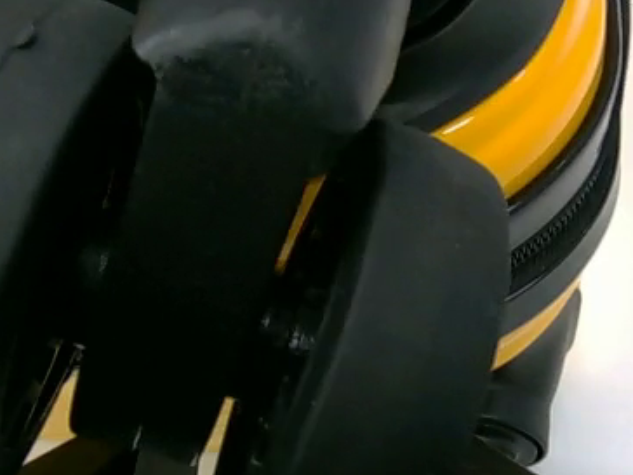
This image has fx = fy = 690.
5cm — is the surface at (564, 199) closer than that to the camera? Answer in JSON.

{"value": false}

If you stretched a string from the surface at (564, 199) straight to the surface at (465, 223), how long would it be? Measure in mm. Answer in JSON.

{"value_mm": 67}

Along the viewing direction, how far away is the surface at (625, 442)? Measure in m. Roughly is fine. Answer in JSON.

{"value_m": 0.22}

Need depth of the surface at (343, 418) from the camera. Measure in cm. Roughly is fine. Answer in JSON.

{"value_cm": 6}

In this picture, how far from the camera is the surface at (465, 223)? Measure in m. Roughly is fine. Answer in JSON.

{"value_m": 0.07}

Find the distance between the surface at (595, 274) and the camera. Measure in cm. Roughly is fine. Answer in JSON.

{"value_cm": 26}

